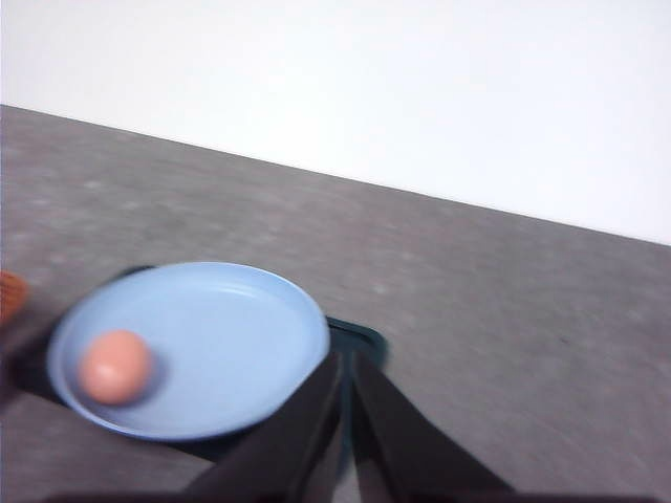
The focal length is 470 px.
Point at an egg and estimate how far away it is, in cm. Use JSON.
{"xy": [115, 366], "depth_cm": 31.6}
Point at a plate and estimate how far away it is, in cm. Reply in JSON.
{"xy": [234, 334], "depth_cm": 40.6}
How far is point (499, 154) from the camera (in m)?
0.685
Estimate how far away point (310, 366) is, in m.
0.367
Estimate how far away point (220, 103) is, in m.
0.752
